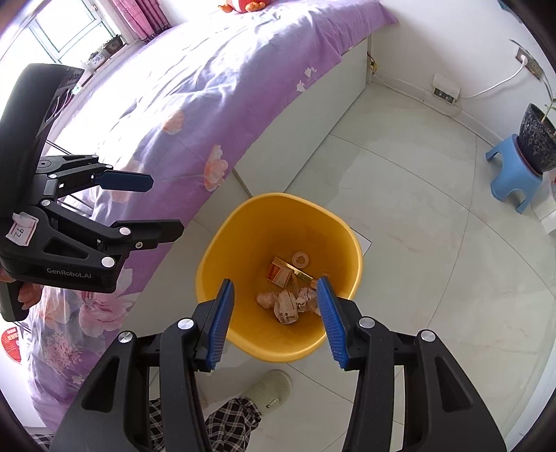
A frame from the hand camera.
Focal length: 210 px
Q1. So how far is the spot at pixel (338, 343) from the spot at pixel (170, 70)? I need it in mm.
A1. 735

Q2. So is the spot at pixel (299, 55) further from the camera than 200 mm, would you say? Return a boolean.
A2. True

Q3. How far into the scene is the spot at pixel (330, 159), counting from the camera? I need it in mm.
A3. 760

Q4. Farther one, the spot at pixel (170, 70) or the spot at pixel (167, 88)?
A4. spot at pixel (170, 70)

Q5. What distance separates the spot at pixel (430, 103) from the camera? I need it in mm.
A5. 749

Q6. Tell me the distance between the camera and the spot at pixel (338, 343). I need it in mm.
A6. 78

